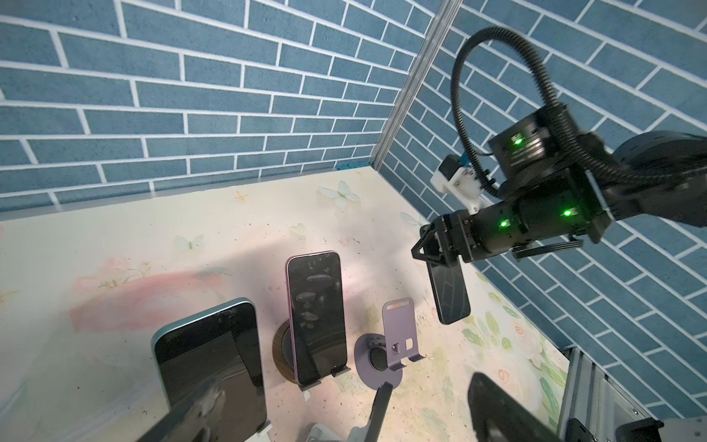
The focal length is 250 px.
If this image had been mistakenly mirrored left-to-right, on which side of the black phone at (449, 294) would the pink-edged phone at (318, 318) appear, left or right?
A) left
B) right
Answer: B) right
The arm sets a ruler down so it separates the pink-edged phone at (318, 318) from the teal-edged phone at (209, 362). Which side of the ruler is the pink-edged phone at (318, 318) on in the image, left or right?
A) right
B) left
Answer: A) right
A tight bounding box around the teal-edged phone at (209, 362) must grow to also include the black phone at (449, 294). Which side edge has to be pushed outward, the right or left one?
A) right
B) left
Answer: A) right
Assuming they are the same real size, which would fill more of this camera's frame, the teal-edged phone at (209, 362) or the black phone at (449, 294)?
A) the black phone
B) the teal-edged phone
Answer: B) the teal-edged phone
